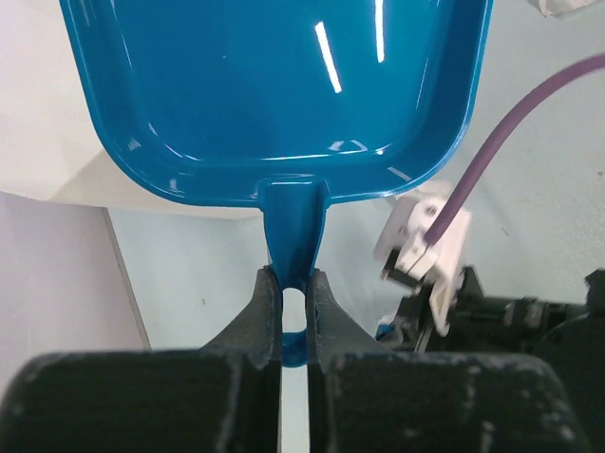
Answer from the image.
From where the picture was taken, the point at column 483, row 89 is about 41 centimeters away.
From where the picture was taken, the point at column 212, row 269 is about 50 centimeters away.
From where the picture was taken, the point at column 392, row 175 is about 14 centimeters away.
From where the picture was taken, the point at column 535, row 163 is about 39 centimeters away.
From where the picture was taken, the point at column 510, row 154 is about 40 centimeters away.
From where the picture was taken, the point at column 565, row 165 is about 38 centimeters away.
